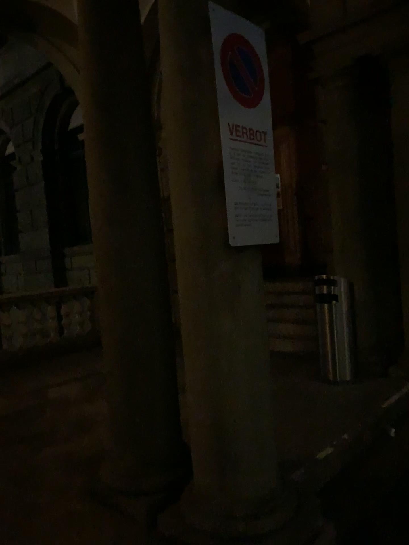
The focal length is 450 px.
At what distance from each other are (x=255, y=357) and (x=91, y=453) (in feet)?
5.73

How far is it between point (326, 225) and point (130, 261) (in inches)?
113

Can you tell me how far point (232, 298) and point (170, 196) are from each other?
558mm

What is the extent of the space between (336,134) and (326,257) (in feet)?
4.22

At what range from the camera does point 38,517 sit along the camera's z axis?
2410 millimetres

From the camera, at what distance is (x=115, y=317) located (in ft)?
8.14

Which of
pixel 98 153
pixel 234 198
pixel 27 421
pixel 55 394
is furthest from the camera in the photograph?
pixel 55 394

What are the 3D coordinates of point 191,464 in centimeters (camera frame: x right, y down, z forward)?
(-6, 94, 216)

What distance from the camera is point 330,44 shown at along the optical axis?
181 inches

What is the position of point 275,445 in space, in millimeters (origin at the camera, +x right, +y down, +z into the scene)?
(345, 865, 2188)

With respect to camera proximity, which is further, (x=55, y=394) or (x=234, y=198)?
(x=55, y=394)

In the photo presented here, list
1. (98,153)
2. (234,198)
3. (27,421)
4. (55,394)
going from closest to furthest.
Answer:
(234,198)
(98,153)
(27,421)
(55,394)

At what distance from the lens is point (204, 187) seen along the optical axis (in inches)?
78.8

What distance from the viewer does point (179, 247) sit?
2.12 meters

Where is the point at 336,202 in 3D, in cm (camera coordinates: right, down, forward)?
(139, -67, 472)

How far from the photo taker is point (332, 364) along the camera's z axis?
434 cm

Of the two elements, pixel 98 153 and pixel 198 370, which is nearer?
pixel 198 370

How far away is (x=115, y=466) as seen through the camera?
8.38 ft

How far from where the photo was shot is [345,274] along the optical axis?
476 centimetres

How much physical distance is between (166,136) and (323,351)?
2.99 meters

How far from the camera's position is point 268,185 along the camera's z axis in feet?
6.97

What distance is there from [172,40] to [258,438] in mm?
1829
